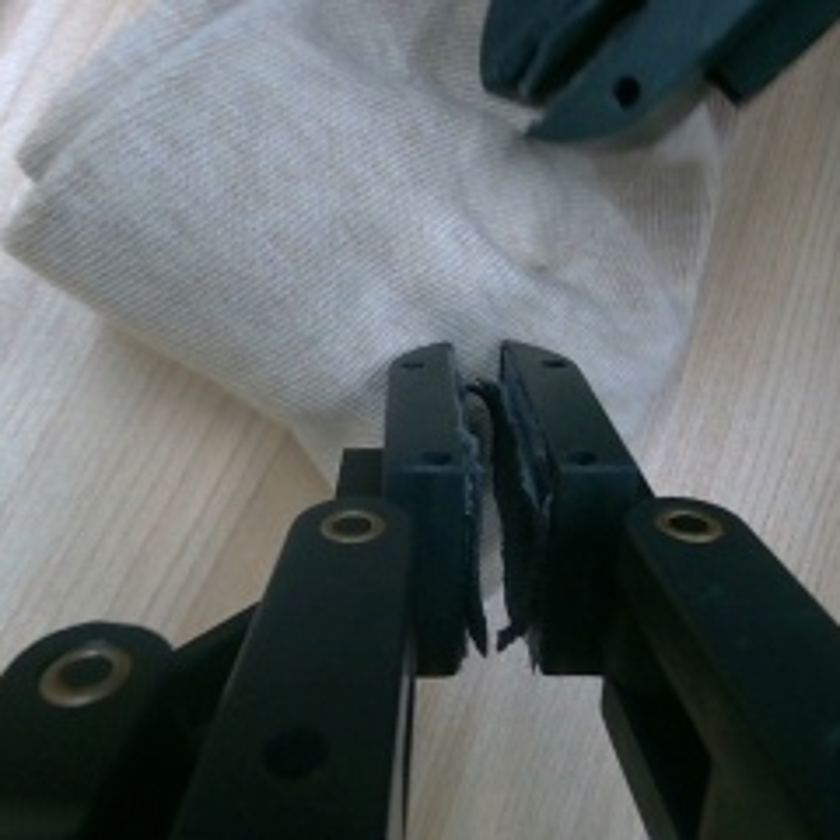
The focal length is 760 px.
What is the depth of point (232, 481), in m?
0.12
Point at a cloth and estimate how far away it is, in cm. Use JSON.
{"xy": [302, 208], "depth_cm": 8.8}
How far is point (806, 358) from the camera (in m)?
0.14
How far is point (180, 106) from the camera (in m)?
0.08
